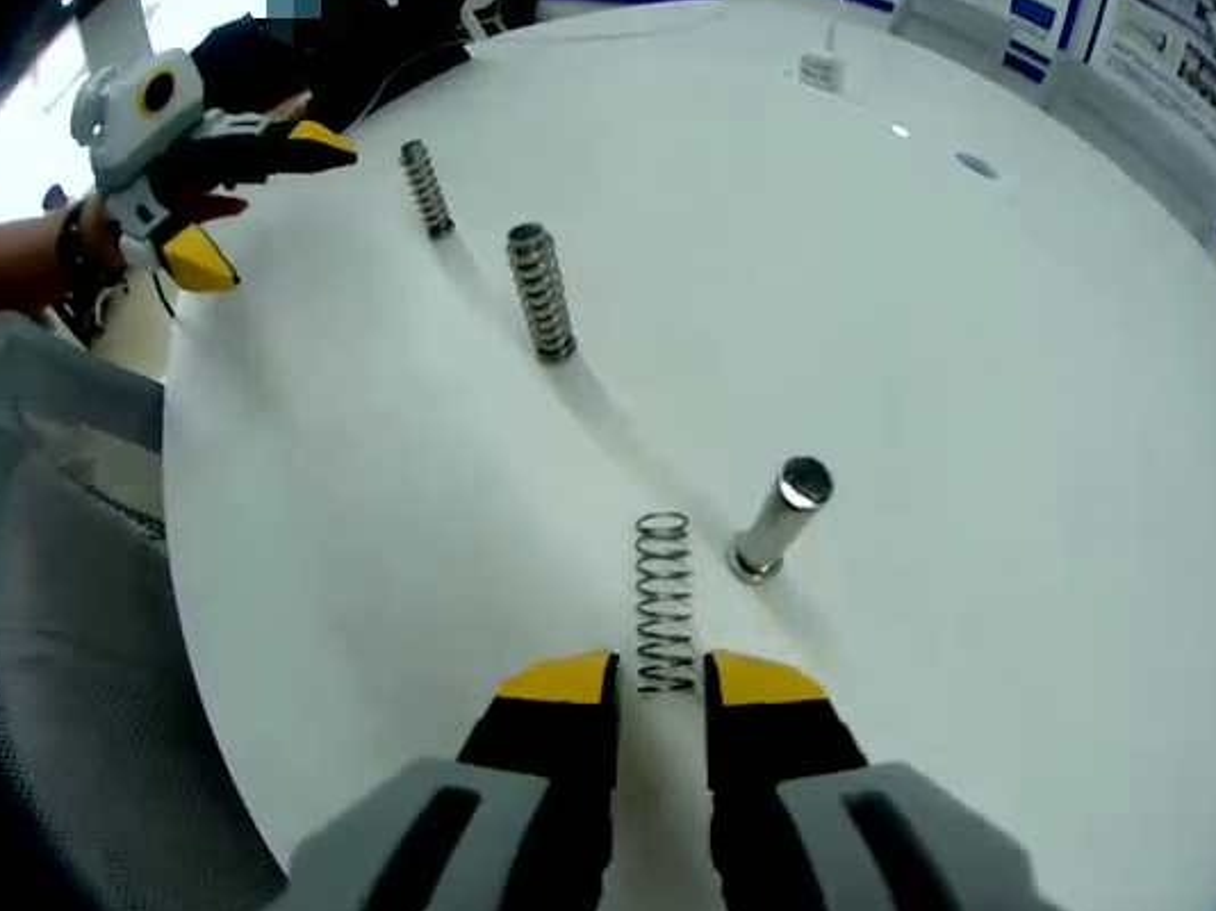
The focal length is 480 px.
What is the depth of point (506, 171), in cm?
25.8
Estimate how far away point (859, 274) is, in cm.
20.7
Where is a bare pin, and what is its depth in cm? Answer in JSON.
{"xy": [775, 520], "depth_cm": 9.8}
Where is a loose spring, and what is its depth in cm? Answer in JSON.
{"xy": [661, 600], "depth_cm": 13.3}
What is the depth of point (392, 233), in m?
0.229
